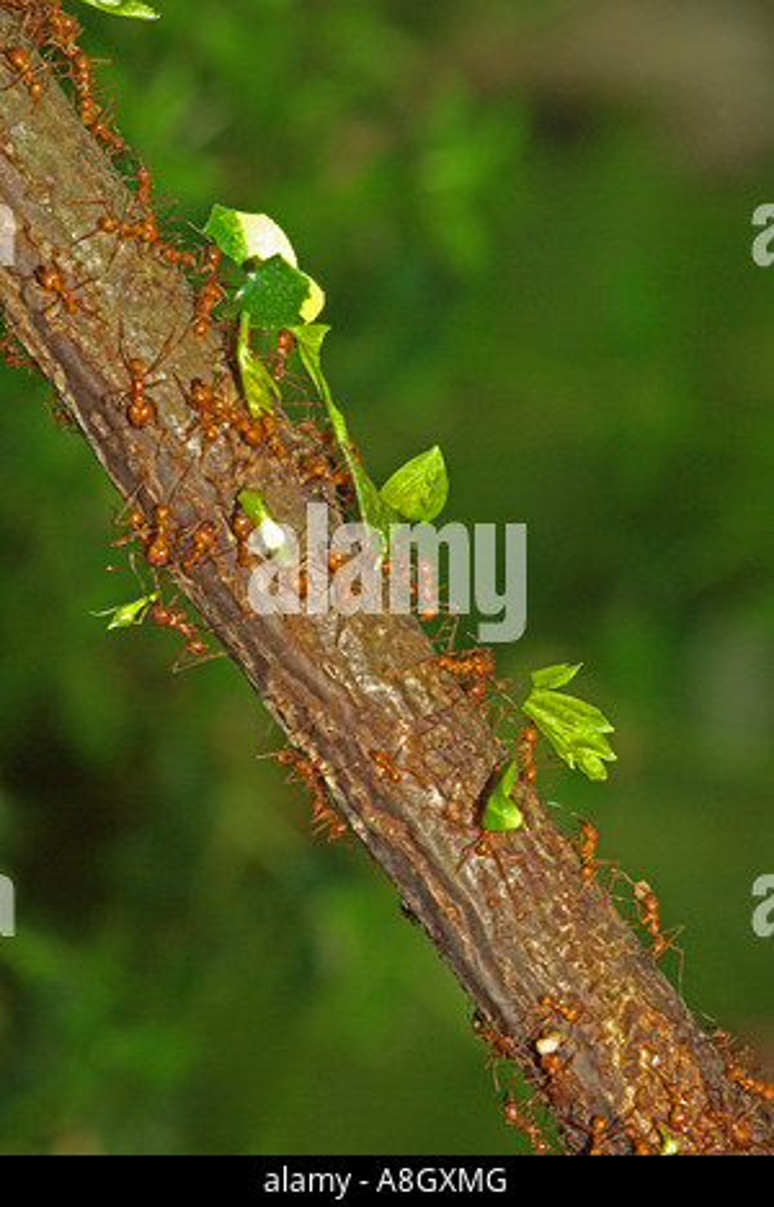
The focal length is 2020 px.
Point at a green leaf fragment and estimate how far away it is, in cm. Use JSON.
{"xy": [341, 431], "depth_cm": 20.7}
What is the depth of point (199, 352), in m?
0.210
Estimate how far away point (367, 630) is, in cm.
21.3
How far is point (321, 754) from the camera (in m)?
0.214
